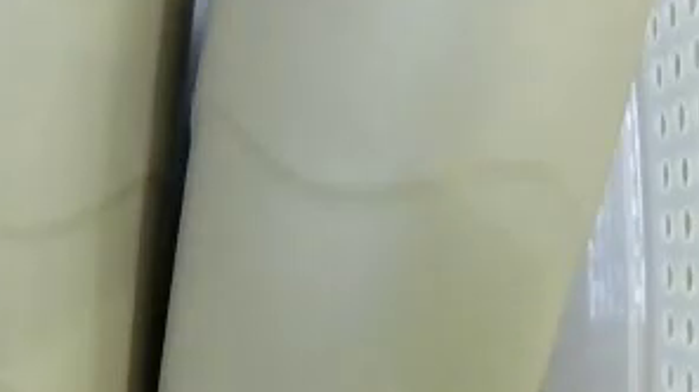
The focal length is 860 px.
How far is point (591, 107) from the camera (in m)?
0.13
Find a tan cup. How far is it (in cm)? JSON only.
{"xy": [428, 29], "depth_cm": 12.1}
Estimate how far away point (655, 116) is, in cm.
19.8
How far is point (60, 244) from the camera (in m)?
0.14
